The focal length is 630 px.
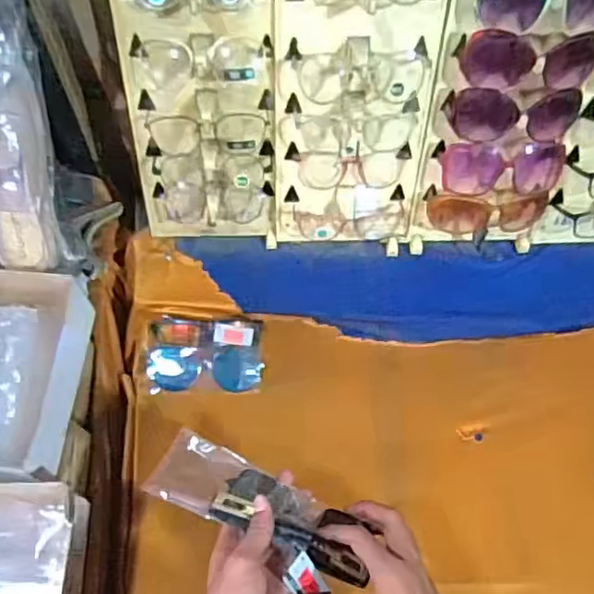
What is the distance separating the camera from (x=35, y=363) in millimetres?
645

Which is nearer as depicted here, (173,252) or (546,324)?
(173,252)

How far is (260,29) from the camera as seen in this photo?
2.278ft

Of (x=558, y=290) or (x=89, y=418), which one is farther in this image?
(x=558, y=290)

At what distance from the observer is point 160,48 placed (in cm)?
70.7

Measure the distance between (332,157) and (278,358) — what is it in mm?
268

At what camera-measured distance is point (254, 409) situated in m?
0.866

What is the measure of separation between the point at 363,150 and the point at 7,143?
379 mm

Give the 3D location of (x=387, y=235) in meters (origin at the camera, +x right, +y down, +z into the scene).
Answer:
(0.116, -0.069, 0.841)

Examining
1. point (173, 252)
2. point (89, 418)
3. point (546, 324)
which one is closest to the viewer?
point (89, 418)

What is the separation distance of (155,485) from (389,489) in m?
0.441

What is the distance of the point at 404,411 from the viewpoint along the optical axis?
875 mm

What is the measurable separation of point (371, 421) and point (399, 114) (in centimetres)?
39.8

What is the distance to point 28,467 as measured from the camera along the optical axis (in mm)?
595

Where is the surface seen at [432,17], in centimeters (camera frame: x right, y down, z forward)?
(13.5, -26.8, 69.8)

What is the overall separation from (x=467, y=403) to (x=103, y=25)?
24.33 inches

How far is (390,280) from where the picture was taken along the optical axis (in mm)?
875

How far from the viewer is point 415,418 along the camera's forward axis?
87.0cm

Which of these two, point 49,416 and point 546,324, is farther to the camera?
point 546,324

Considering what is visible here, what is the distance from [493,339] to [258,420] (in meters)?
0.335

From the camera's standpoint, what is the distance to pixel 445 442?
0.849 metres

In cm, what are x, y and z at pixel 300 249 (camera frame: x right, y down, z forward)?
(0.4, -5.4, 86.4)

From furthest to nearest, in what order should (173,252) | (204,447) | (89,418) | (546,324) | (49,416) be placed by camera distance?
(546,324)
(173,252)
(89,418)
(49,416)
(204,447)
